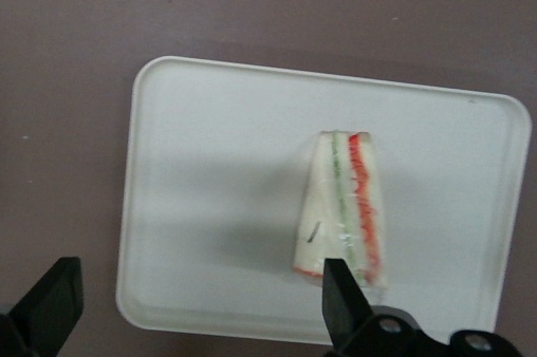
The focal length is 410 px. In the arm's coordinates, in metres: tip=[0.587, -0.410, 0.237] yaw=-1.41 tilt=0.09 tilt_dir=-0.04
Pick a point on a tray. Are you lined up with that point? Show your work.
Tray: at (214, 138)
Spot straight below the gripper: (218, 168)
Error right in the image ≈ -0.003 m
Error up in the image ≈ 0.029 m
Image right, in the arm's axes = (cos(yaw), sin(yaw)) = (cos(-1.41), sin(-1.41)) = (0.160, -0.987)
Image up, in the arm's axes = (-sin(yaw), cos(yaw)) = (0.987, 0.160)
Move = error right · image right + error up · image up = -0.003 · (0.160, -0.987) + 0.029 · (0.987, 0.160) = (0.028, 0.008) m
Target = tip + move = (0.587, -0.410) + (0.028, 0.008) = (0.615, -0.402) m
Distance to move = √(0.028² + 0.008²) = 0.029 m
Lined up (within 0.02 m)? 0.029 ≥ 0.02, so no
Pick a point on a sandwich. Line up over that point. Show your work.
Sandwich: at (345, 206)
Spot straight below the gripper: (218, 168)
Error right in the image ≈ 0.118 m
Error up in the image ≈ -0.035 m
Image right, in the arm's axes = (cos(yaw), sin(yaw)) = (cos(-1.41), sin(-1.41)) = (0.160, -0.987)
Image up, in the arm's axes = (-sin(yaw), cos(yaw)) = (0.987, 0.160)
Move = error right · image right + error up · image up = 0.118 · (0.160, -0.987) + (-0.035) · (0.987, 0.160) = (-0.016, -0.122) m
Target = tip + move = (0.587, -0.410) + (-0.016, -0.122) = (0.571, -0.532) m
Distance to move = √((-0.016)² + (-0.122)²) = 0.123 m
Lined up before moving (within 0.02 m)? 0.123 ≥ 0.02, so no
